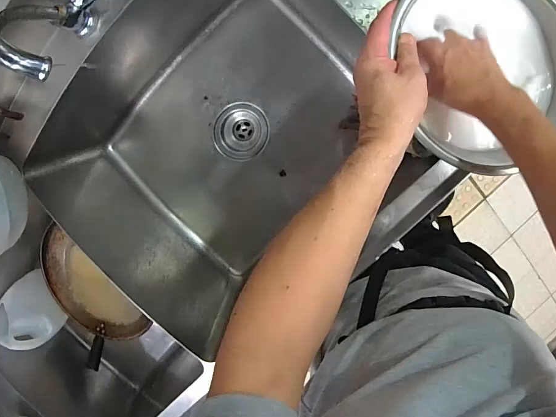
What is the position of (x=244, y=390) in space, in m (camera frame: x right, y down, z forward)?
(-0.032, 0.136, 0.263)

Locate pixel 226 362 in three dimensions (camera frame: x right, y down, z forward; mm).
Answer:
(-45, 117, 275)

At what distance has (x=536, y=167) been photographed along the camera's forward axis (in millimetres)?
276

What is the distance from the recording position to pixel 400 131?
12.90 inches

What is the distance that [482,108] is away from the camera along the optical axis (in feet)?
1.051

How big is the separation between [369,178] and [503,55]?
0.810 ft

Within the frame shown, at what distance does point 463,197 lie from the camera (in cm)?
136.0

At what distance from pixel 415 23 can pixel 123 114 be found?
649 mm

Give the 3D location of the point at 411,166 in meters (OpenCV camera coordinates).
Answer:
(0.210, -0.068, 0.571)

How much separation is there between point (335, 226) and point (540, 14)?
36.7 centimetres

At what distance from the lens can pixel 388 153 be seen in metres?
0.327

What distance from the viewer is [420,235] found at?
125.1cm

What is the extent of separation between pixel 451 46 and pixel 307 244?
0.256m

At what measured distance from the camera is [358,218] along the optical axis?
0.325 meters

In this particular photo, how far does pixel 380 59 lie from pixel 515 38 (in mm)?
199

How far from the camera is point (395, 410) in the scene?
0.225 m

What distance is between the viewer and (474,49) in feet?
1.107
